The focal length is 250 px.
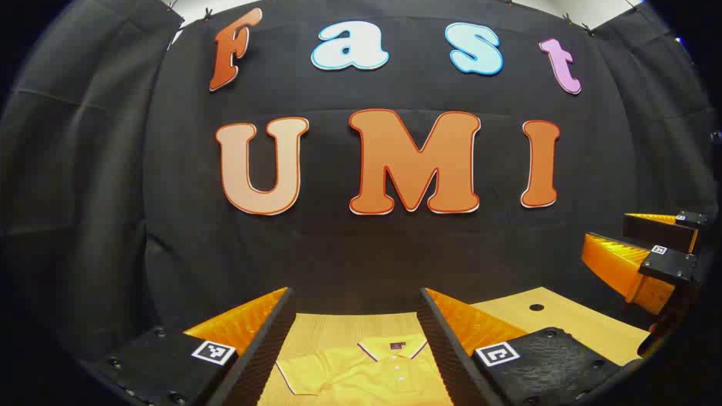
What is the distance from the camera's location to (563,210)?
654 millimetres

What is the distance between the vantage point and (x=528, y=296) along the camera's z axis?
71.6cm

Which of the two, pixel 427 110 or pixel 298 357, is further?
pixel 427 110

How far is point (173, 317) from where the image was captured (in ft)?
2.088

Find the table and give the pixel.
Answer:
(558, 315)

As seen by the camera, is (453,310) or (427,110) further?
(427,110)

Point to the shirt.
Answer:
[372,388]

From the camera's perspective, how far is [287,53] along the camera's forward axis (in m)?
0.594

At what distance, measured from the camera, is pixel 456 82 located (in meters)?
0.605

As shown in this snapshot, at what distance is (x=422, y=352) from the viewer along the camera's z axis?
509 mm

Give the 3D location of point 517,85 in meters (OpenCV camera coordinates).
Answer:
(0.523, -0.427, 0.602)

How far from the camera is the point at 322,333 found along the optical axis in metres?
0.636

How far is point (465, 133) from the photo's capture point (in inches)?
24.42

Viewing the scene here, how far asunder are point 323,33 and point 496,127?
0.627 metres

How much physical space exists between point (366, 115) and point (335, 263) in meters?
0.482

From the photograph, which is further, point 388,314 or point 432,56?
point 388,314

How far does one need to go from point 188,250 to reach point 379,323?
67.7 centimetres

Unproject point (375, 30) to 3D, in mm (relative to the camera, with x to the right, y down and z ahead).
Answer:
(50, -606, 584)

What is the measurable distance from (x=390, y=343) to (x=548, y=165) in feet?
2.562
